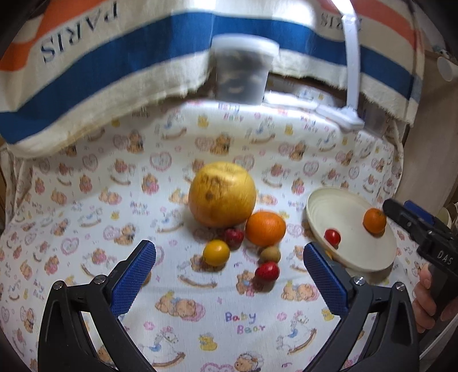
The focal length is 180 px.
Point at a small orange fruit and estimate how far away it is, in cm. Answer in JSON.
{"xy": [374, 221], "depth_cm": 22.7}
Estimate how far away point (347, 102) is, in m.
0.292
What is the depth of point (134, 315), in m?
0.123
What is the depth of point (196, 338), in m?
0.118
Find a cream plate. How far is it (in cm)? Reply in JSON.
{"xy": [339, 209], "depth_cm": 28.4}
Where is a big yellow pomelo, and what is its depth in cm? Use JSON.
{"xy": [223, 190], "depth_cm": 19.3}
